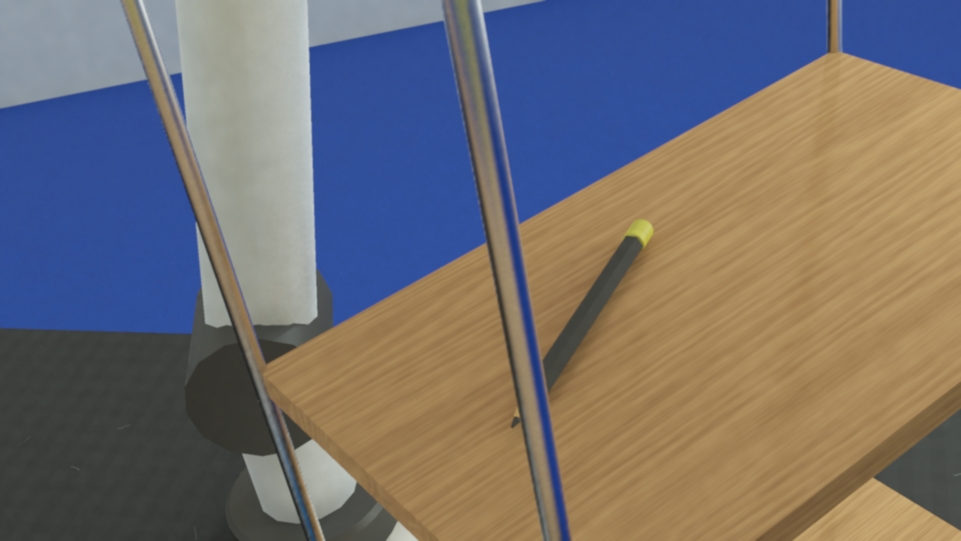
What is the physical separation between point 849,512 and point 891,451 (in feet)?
1.304

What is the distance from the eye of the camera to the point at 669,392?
0.478 m

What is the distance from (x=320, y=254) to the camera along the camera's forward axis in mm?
2651

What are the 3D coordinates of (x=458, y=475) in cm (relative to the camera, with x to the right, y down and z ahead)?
(-0.8, 7.6, 46.0)

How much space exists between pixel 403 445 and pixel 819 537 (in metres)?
0.427

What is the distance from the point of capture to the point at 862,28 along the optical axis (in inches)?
122.62

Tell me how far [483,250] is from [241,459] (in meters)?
0.476

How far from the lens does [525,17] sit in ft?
11.509

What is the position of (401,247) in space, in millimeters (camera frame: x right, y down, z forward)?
(-169, -49, 2621)

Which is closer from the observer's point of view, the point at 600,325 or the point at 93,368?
the point at 600,325

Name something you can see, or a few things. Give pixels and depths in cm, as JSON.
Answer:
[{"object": "pencil", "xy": [593, 303], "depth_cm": 51.7}]

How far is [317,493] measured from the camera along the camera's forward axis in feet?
2.801

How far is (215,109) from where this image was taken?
688 millimetres

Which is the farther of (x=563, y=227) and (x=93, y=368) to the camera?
(x=93, y=368)

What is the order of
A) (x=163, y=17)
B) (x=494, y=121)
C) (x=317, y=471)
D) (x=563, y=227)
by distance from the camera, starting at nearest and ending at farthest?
(x=494, y=121) < (x=563, y=227) < (x=317, y=471) < (x=163, y=17)

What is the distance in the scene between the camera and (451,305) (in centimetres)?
54.9

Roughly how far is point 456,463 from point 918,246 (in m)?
0.224

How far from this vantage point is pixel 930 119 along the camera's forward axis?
2.013ft
